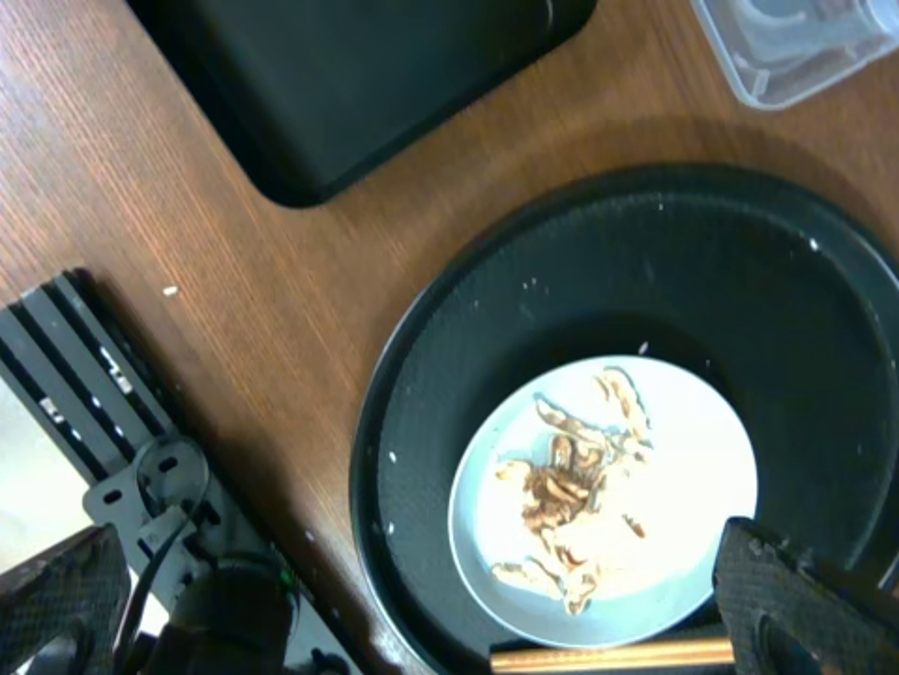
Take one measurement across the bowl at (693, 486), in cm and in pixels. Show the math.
Real span ~ 18.8 cm
Edge pixels: (527, 639), (670, 366)
Span in pixels = sqrt((670 - 527)**2 + (639 - 366)**2) = 308 px
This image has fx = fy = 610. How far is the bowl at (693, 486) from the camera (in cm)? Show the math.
Distance from the camera = focal length * real span / span in pixels = 610 * 18.8 / 308 = 37.2 cm
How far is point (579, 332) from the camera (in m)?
0.353
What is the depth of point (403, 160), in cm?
32.7
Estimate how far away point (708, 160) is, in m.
0.342
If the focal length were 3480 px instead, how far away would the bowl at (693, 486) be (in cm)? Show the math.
Distance from the camera = focal length * real span / span in pixels = 3480 * 18.8 / 308 = 212.4 cm
